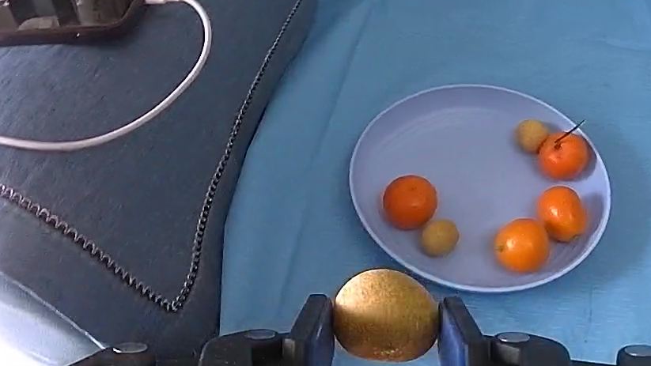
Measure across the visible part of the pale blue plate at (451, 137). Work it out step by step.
Actual size ≈ 20.0 cm
Edge pixels: (350, 188), (610, 188)
Size in pixels = 610 - 350 = 260 px
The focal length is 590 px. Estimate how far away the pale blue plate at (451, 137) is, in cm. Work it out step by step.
Depth = focal length × actual size / size in pixels = 590 × 20.0 / 260 = 45.4 cm
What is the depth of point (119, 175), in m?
0.312
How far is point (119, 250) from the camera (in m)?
0.302
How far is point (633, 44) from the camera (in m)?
0.579
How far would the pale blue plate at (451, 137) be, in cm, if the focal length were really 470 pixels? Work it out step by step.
Depth = focal length × actual size / size in pixels = 470 × 20.0 / 260 = 36.2 cm
